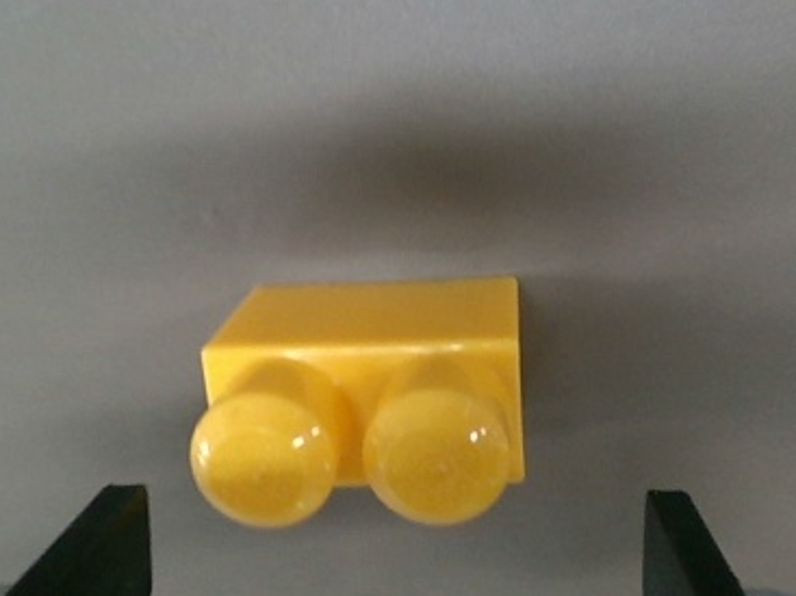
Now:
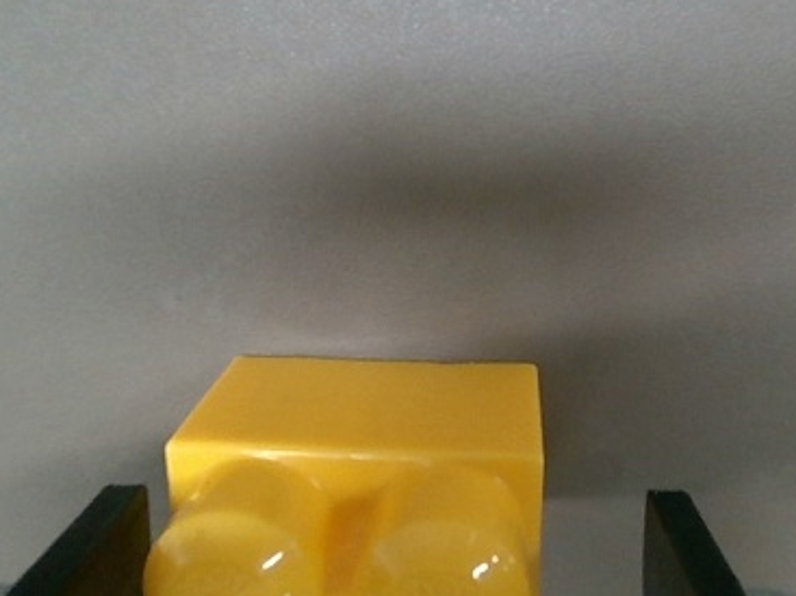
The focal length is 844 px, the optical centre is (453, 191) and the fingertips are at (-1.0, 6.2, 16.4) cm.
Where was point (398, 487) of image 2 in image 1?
[402, 374]
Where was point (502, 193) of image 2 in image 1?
[504, 148]
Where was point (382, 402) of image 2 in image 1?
[387, 310]
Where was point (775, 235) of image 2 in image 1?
[740, 206]
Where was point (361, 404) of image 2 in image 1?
[368, 313]
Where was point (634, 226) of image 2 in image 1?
[618, 186]
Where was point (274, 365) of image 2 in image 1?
[292, 289]
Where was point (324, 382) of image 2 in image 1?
[336, 299]
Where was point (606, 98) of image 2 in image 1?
[604, 73]
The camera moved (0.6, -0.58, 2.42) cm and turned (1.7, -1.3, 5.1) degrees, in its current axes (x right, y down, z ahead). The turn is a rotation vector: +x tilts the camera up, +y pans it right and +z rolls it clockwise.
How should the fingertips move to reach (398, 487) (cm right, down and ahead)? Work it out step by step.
Same point in image 1: (402, 374)
Lens distortion: small
Corrected for the turn = (402, 374) rotated by (-1.7, 1.3, -5.1) degrees = (439, 403)
Disparity in y = 403 - 487 = -84 px
Pixels from centre = 403 - 191 = 212 px
Depth = (focal length * move down - pixels from centre * move ahead) / disparity = (844 * (-0.58) - 212 * 2.42) / (-84) = (-489.52 - 513.04) / (-84) = -1002.56 / (-84) = 11.9 cm
Right of the camera = (x - centre x) * depth / focal length = (398 - 453) * 11.9 / 844 = -0.8 cm
Down from the camera = (y - centre y) * depth / focal length = (487 - 191) * 11.9 / 844 = 4.2 cm
From the fingertips = (right, down, depth) - fingertips = (-0.8, 4.2, 11.9) - (-1.0, 6.2, 16.4) = (0.2, -2.0, -4.5) cm
Is that point where the fingertips would close? no
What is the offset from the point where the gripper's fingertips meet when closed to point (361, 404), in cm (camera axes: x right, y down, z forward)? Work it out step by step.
Same point in image 1: (368, 313)
Lens distortion: small
Corrected for the turn = (368, 313) rotated by (-1.7, 1.3, -5.1) degrees = (399, 345)
Disparity in y = 345 - 404 = -59 px
Pixels from centre = 345 - 191 = 154 px
Depth = (focal length * move down - pixels from centre * move ahead) / disparity = (844 * (-0.58) - 154 * 2.42) / (-59) = (-489.52 - 372.68) / (-59) = -862.2 / (-59) = 14.6 cm
Right of the camera = (x - centre x) * depth / focal length = (361 - 453) * 14.6 / 844 = -1.6 cm
Down from the camera = (y - centre y) * depth / focal length = (404 - 191) * 14.6 / 844 = 3.7 cm
From the fingertips = (right, down, depth) - fingertips = (-1.6, 3.7, 14.6) - (-1.0, 6.2, 16.4) = (-0.6, -2.5, -1.8) cm
Is that point where the fingertips would close? no
